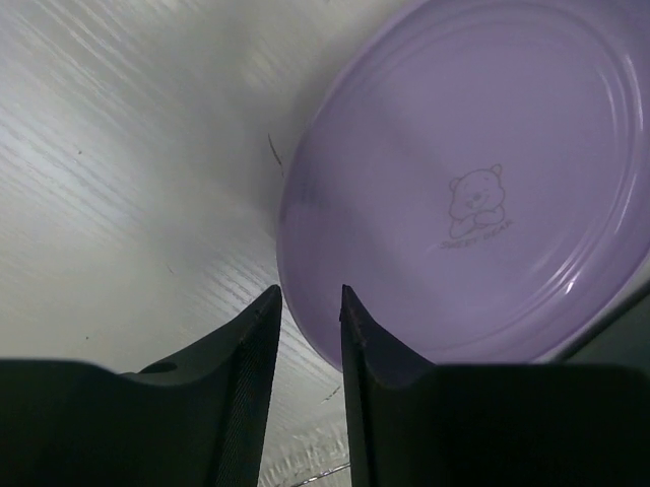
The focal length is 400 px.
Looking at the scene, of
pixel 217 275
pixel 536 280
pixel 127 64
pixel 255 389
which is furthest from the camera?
pixel 536 280

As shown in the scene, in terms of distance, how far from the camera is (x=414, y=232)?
7.39 inches

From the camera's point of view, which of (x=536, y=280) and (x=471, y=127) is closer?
(x=471, y=127)

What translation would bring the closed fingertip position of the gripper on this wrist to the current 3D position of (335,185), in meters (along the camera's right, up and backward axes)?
(0.011, 0.043, -0.020)

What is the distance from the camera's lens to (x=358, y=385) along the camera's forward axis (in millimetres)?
77

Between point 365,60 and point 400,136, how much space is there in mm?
33

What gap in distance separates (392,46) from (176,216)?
0.108 m

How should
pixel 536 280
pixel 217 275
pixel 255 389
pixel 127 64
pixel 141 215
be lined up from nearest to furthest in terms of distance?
pixel 255 389 → pixel 127 64 → pixel 141 215 → pixel 217 275 → pixel 536 280

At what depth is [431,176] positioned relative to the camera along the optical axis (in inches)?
6.94

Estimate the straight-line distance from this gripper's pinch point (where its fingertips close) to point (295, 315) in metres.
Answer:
0.045

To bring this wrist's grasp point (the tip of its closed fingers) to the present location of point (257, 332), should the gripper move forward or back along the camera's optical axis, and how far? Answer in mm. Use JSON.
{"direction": "back", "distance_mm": 48}

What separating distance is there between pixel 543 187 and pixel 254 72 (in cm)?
14.5

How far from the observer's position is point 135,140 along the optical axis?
145mm

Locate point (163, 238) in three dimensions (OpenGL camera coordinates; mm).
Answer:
(-67, 3, -164)

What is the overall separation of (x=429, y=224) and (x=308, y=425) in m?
0.141

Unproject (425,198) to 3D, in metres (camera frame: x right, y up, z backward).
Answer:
(0.045, 0.022, -0.181)

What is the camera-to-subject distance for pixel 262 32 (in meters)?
0.140

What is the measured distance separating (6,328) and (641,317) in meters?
0.339

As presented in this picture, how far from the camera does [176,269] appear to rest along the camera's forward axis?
172mm

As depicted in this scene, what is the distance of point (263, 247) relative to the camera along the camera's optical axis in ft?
0.582

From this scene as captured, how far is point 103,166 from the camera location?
0.480ft

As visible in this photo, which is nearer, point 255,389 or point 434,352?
point 255,389

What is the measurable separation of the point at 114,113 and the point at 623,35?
20.5 cm

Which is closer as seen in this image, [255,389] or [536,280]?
[255,389]

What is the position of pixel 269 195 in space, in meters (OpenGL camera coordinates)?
(-0.023, 0.022, -0.167)

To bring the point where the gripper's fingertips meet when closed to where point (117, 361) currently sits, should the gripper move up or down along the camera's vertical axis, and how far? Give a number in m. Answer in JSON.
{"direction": "down", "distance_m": 0.037}

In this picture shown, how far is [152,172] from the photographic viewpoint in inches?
5.97
